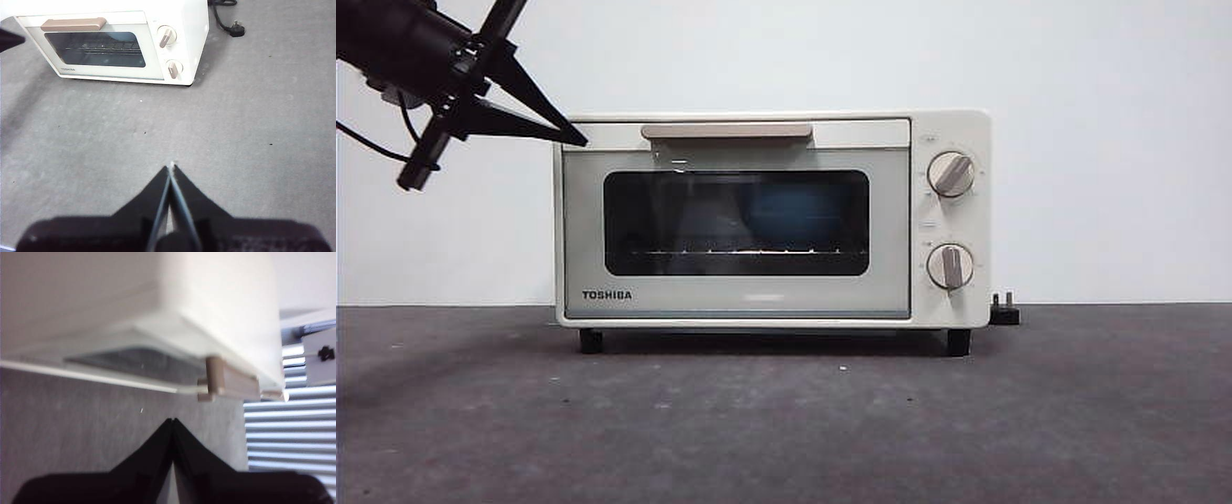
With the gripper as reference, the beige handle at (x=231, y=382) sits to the right.
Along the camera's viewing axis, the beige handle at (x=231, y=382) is 19.0cm out.
